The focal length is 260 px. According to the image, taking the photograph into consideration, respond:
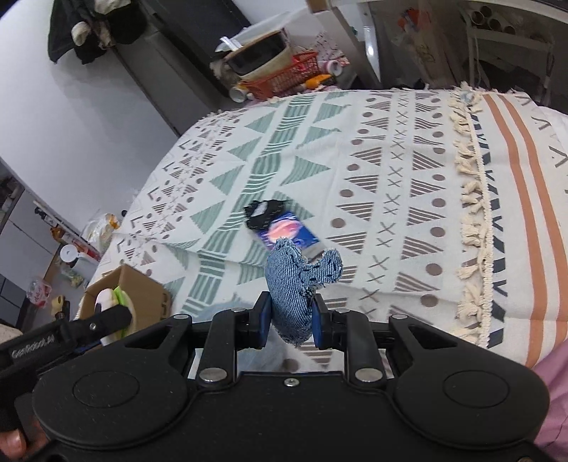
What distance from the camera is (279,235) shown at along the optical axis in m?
0.311

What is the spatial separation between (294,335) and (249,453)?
88mm

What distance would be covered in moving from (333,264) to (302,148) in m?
0.332

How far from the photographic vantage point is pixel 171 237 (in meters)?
0.454

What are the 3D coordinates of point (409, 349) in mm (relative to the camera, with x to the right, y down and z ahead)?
(34, 33, 66)

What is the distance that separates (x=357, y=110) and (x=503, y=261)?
13.61 inches

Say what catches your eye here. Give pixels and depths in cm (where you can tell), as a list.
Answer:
- tissue pack [289,236]
- blue denim pouch [296,284]: 12.7 cm
- bedspread [391,171]: 33.5 cm
- fringe [476,213]: 25.3 cm

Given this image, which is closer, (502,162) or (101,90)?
(502,162)

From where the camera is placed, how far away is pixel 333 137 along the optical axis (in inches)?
15.74

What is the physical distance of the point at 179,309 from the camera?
1.154ft

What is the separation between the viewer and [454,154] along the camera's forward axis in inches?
12.02

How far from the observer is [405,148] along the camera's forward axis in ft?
1.113

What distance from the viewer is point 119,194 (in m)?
1.329

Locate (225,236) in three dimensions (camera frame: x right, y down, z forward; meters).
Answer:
(-0.096, 0.002, 0.373)

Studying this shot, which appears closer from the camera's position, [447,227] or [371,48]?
[447,227]

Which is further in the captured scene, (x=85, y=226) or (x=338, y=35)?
(x=85, y=226)

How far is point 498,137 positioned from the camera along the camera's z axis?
0.925 feet

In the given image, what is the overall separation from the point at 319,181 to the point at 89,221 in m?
1.345
